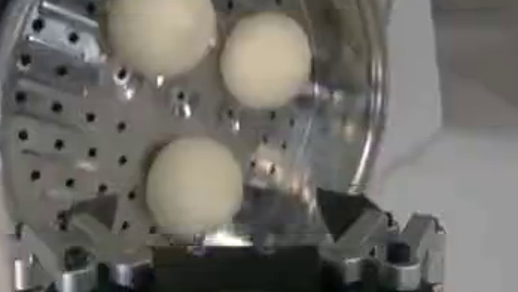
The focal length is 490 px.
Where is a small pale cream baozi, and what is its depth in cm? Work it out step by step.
Location: (161, 15)
Edges: (109, 21), (215, 21)
Apparent size = 215 - 109 = 106 px
Physical size ~ 6.9 cm
Distance from the camera = focal length * physical size / apparent size = 490 * 6.9 / 106 = 31.9 cm
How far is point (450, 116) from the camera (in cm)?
86.6
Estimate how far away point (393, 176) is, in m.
0.74
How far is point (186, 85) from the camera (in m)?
0.37
